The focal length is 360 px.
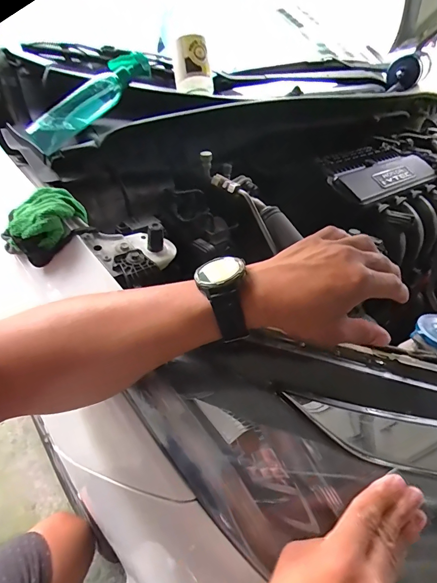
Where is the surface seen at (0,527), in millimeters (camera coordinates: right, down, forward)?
(-566, 614, 931)

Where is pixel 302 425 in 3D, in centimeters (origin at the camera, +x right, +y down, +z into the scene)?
(8.2, 13.1, 35.3)

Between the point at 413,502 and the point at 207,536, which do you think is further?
the point at 207,536

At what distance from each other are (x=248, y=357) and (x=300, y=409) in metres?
0.08

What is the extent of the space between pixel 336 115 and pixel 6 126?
0.66 m

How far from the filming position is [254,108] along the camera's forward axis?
655 millimetres

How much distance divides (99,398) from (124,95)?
0.47 meters

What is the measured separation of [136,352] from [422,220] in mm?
661

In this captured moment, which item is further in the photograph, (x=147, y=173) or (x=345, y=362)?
(x=147, y=173)

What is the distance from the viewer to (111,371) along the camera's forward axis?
0.32m

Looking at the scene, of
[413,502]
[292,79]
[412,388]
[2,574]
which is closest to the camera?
[413,502]

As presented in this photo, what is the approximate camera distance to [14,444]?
109.7 centimetres

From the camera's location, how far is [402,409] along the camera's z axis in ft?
1.19

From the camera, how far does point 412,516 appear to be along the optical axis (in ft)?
1.00

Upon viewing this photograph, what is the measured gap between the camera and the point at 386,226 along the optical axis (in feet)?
2.16

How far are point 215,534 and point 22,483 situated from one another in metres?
0.71

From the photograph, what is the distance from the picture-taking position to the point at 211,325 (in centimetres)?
31.8

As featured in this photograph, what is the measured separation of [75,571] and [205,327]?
589 millimetres

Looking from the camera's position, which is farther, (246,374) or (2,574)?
(2,574)

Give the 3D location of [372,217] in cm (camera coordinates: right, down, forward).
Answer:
(27.4, -13.2, 65.0)

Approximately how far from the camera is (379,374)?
0.38 m

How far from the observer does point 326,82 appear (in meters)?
0.89

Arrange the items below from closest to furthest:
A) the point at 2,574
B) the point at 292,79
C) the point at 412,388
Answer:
the point at 412,388, the point at 2,574, the point at 292,79
